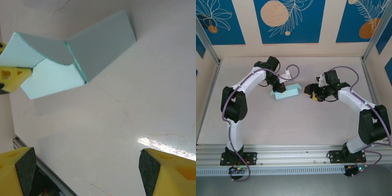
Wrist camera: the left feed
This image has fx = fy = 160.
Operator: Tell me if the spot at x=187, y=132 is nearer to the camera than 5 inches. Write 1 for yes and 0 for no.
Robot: 0
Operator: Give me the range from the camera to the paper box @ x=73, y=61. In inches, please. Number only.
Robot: 5.3
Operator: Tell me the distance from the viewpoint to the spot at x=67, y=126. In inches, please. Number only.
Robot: 14.0
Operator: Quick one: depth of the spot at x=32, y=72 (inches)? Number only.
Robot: 7.3
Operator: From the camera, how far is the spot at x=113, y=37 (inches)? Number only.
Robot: 6.8
